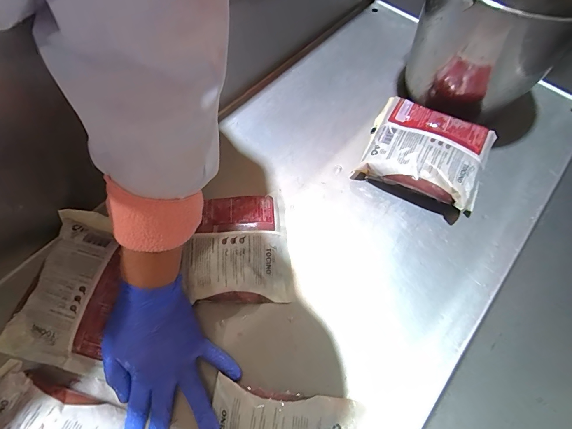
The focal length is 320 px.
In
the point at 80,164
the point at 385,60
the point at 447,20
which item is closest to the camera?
the point at 447,20

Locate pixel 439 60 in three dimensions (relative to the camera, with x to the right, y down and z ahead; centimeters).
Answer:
(22.1, -22.1, 45.8)

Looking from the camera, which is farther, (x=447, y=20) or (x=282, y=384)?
(x=447, y=20)

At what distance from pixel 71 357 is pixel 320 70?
21.55 inches

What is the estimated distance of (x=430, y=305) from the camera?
1.262 ft

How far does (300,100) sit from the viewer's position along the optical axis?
535mm

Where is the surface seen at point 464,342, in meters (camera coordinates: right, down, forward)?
(0.202, 0.146, 0.361)

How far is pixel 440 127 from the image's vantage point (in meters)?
0.45

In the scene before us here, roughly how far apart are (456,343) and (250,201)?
0.30 m

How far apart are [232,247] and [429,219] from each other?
272mm

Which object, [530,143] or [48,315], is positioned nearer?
[48,315]

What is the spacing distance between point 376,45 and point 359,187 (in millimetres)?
317

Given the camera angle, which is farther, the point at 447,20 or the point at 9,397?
the point at 447,20

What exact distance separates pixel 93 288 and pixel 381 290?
1.106ft

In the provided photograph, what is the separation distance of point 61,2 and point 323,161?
35.4 cm

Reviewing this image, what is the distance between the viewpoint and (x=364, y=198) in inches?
17.83

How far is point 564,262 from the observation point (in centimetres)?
39.5

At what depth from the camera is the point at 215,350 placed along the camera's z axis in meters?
0.35

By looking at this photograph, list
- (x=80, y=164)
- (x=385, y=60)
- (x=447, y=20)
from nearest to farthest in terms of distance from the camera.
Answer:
(x=447, y=20)
(x=80, y=164)
(x=385, y=60)

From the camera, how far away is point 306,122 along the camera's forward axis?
1.698ft

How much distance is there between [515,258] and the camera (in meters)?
0.41

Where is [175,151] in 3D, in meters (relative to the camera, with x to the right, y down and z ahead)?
(-0.088, -0.050, 0.254)

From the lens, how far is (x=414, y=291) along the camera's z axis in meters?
0.39
